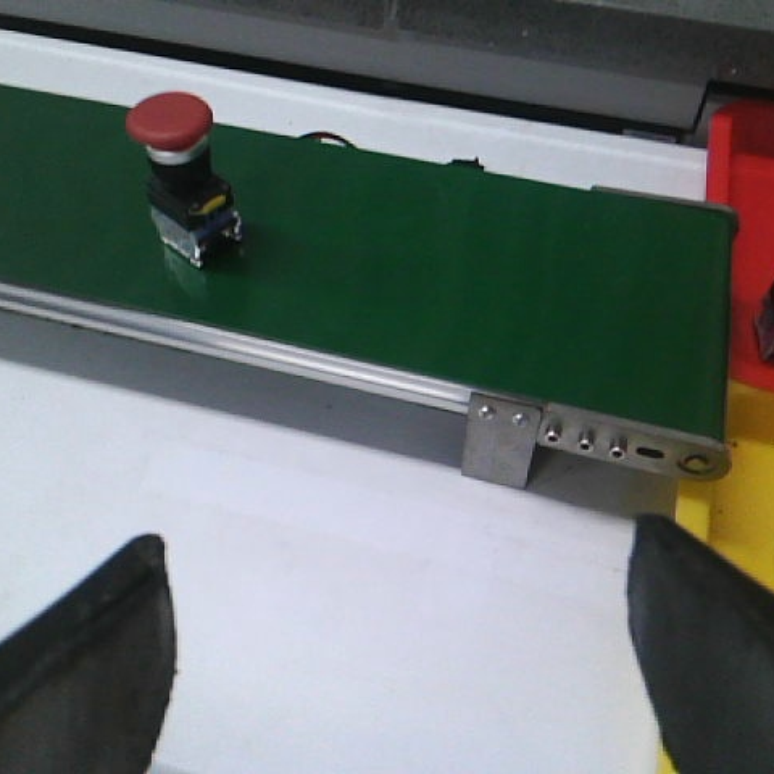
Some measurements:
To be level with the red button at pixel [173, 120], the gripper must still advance 0.274 meters.
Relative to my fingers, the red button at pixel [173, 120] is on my left.
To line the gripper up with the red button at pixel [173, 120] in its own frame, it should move 0.102 meters left and 0.050 meters up.
